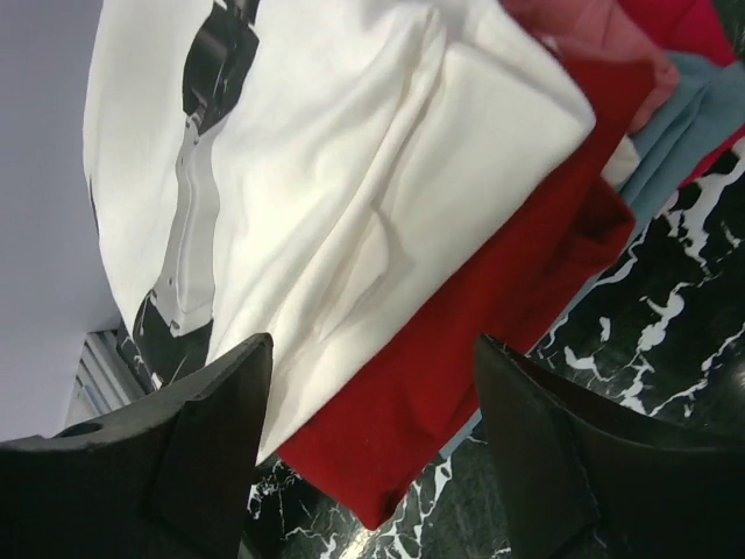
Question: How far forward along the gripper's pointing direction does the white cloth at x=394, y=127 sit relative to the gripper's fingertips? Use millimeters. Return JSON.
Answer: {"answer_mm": 34}

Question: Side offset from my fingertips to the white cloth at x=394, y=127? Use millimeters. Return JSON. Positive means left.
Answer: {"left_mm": -7}

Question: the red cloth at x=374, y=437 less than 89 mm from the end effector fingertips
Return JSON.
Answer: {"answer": true}

